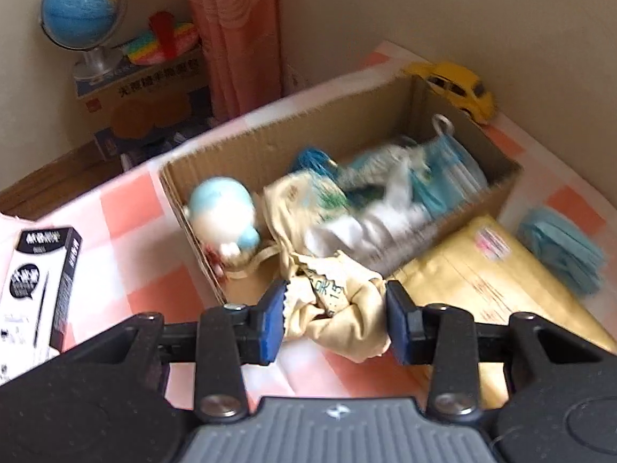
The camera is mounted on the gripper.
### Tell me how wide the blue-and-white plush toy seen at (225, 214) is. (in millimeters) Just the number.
45

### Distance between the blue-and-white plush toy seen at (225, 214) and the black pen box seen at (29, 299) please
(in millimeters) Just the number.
190

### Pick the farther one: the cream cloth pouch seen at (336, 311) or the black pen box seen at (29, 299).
black pen box

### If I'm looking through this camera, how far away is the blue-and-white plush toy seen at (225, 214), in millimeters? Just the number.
248

